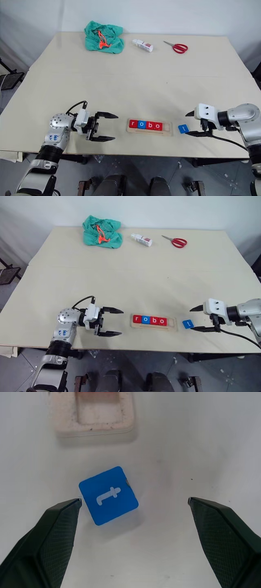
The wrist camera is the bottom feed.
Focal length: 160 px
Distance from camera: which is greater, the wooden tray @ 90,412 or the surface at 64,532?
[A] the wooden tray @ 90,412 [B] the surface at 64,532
[A] the wooden tray @ 90,412
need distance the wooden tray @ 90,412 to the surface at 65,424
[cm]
2.0 cm
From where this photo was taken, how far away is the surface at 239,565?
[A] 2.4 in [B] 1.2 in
[A] 2.4 in
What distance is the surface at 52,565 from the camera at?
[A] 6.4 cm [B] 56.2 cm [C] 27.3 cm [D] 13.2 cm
[A] 6.4 cm
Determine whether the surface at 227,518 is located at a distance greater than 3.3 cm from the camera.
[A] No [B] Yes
[B] Yes
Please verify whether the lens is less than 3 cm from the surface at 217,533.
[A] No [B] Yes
[A] No
